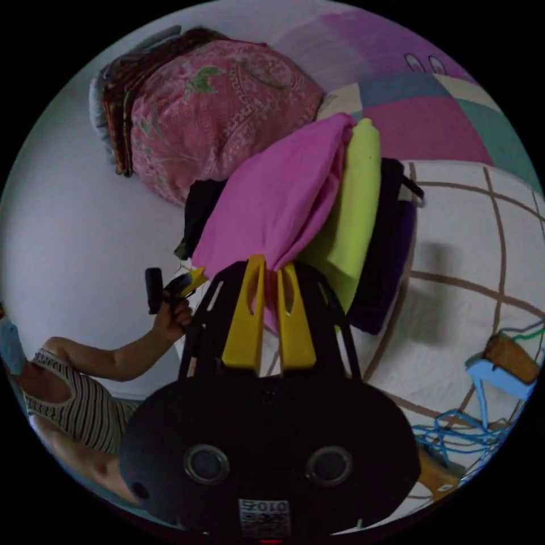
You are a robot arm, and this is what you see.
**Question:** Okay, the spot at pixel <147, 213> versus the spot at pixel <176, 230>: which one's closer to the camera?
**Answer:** the spot at pixel <147, 213>

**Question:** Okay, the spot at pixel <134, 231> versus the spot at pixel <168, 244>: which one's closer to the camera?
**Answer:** the spot at pixel <134, 231>

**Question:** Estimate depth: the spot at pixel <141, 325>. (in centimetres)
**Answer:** 114.0 centimetres

